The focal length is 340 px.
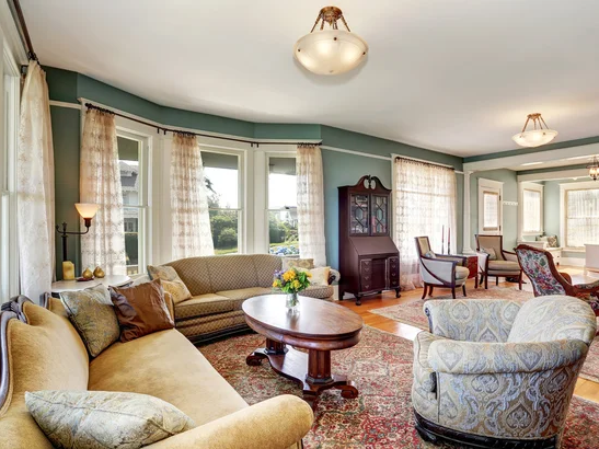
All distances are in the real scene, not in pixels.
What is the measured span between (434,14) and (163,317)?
2.98 m

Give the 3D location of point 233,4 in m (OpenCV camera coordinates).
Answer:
(-0.45, -1.50, 2.33)

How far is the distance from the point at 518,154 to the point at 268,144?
5.03m

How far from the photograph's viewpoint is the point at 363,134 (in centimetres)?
575

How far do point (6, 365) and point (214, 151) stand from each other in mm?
3977

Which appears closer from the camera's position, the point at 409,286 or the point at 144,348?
the point at 144,348

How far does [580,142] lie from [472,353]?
608 cm

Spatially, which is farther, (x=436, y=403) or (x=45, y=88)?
(x=45, y=88)

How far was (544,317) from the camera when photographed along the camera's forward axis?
1.85 metres

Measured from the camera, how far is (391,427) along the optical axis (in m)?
2.02

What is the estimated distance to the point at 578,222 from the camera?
9152 millimetres

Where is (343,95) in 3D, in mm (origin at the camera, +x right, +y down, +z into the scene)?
(518, -1518, 3968)

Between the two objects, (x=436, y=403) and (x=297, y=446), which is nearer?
(x=297, y=446)

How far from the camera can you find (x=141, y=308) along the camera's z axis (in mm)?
2514

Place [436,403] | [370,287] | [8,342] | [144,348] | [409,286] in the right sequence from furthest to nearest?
[409,286] → [370,287] → [144,348] → [436,403] → [8,342]

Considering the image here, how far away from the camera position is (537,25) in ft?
8.12

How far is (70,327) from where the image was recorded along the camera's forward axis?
2041mm

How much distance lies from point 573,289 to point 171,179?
464cm

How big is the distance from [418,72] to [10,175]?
3607 mm

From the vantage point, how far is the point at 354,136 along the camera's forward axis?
222 inches

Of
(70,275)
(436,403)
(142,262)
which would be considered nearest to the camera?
(436,403)

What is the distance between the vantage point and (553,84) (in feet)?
11.6

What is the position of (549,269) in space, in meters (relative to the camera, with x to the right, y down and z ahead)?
(2.61, 0.47, 3.46)
